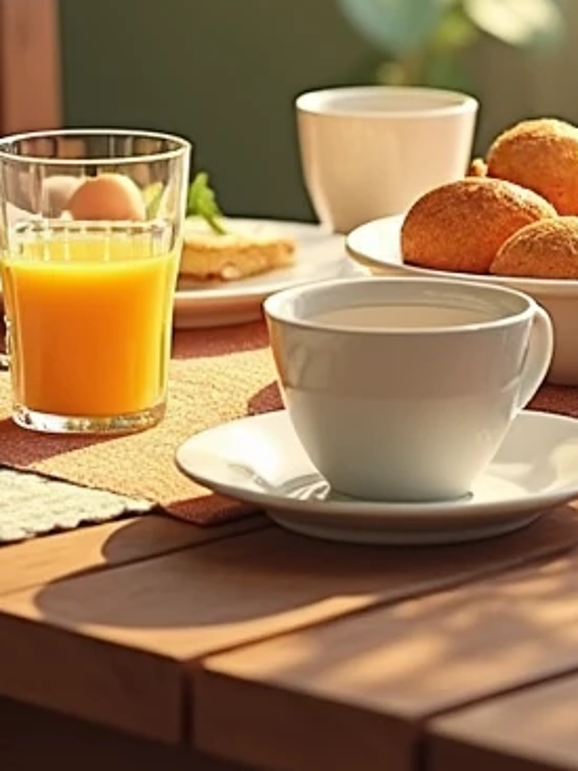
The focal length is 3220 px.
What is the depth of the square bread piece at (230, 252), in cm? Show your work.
Edges: (181, 250), (295, 258)
Physical span ≈ 6.2 cm
Apparent span = √((295 - 181)² + (258 - 250)²) = 114 px
Distance from the camera = focal length · physical span / apparent span = 3220 · 6.2 / 114 = 175.1 cm
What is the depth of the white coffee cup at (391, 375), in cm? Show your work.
Edges: (271, 352), (552, 352)
Physical span ≈ 11.1 cm
Apparent span = 552 - 271 = 281 px
Distance from the camera = focal length · physical span / apparent span = 3220 · 11.1 / 281 = 127.2 cm
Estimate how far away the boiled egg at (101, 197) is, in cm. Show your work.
Edges: (67, 202), (145, 204)
Physical span ≈ 3.6 cm
Apparent span = √((145 - 67)² + (204 - 202)²) = 78 px
Distance from the camera = focal length · physical span / apparent span = 3220 · 3.6 / 78 = 148.6 cm
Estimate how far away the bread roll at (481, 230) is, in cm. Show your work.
Edges: (411, 206), (553, 215)
Physical span ≈ 7.0 cm
Apparent span = √((553 - 411)² + (215 - 206)²) = 142 px
Distance from the camera = focal length · physical span / apparent span = 3220 · 7.0 / 142 = 158.7 cm
